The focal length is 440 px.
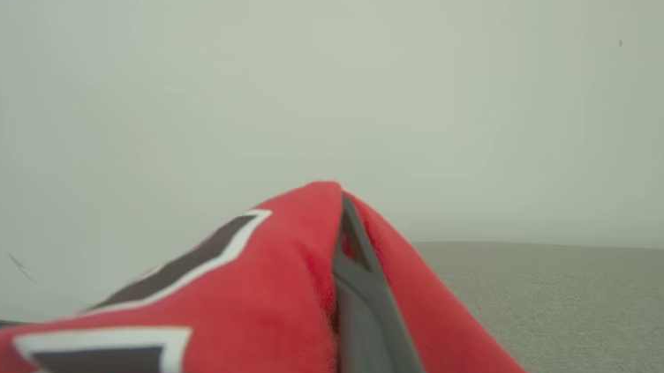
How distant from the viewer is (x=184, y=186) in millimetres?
614

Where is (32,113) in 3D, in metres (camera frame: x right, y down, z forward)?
(-0.415, -0.103, 0.574)

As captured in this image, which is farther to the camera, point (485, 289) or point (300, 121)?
point (300, 121)

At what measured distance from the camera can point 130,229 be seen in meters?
0.650

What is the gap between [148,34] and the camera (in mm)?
528

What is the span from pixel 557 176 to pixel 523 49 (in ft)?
0.578

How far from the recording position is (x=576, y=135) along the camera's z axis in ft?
1.837

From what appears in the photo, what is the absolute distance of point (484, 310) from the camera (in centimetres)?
38.9

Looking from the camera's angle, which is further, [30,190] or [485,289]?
[30,190]

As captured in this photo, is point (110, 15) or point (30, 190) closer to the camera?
point (110, 15)

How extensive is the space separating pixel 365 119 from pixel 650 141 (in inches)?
13.72

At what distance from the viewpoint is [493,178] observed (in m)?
0.590

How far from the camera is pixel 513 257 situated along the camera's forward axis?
1.548ft

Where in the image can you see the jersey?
(229, 302)

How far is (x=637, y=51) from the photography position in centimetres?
50.9

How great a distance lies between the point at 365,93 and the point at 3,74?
0.487m

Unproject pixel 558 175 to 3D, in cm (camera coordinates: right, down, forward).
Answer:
(29.5, -1.4, 58.5)

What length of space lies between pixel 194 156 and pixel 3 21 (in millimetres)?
297
